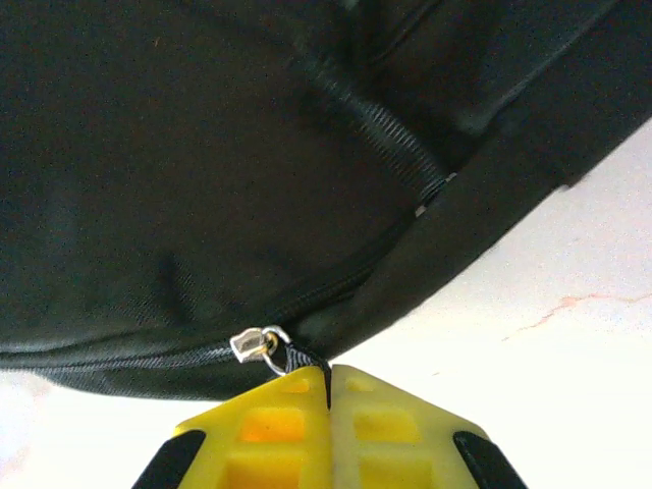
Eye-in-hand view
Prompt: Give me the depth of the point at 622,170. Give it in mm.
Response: Close to 139 mm.

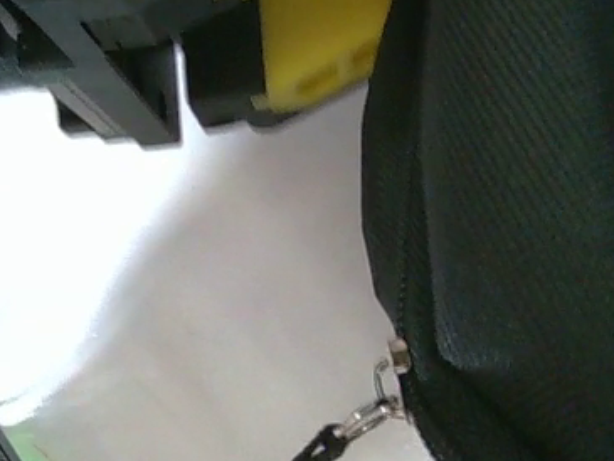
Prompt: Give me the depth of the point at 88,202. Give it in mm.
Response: Close to 311 mm.

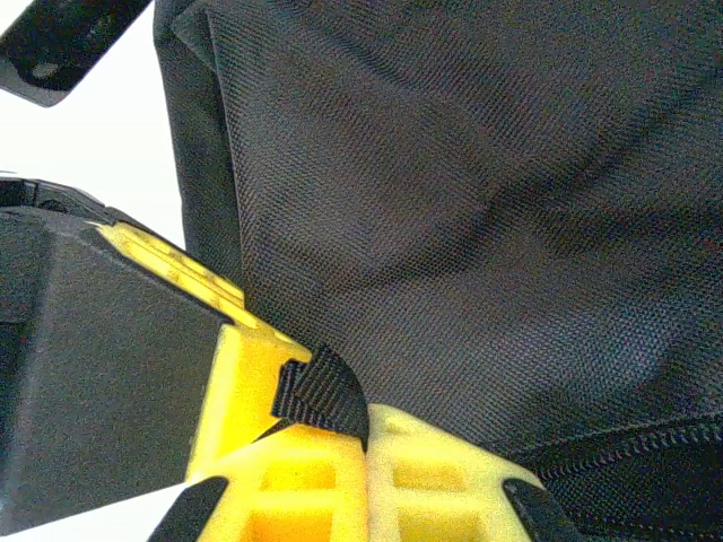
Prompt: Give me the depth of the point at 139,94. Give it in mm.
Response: Close to 259 mm.

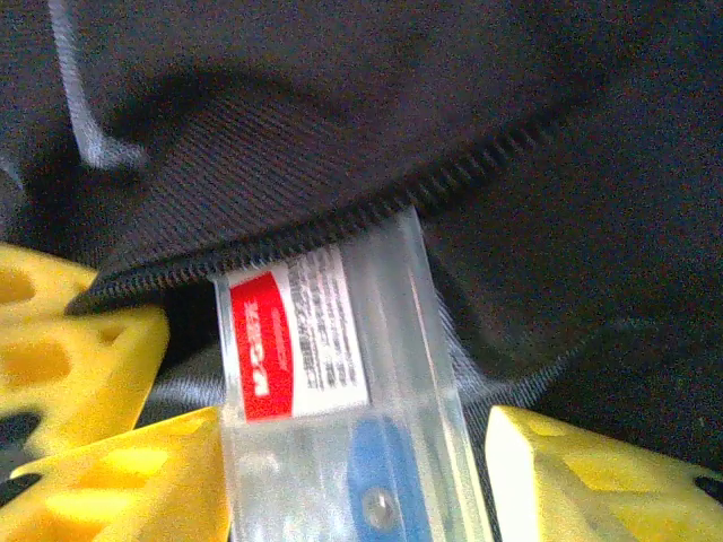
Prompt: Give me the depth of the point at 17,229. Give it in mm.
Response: Close to 110 mm.

